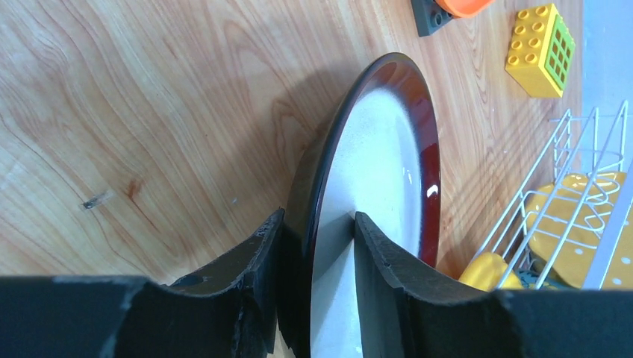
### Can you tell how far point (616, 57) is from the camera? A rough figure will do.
19 inches

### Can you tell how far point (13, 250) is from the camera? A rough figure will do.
4 inches

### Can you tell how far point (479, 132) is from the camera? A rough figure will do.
13 inches

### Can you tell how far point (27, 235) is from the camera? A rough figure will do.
5 inches

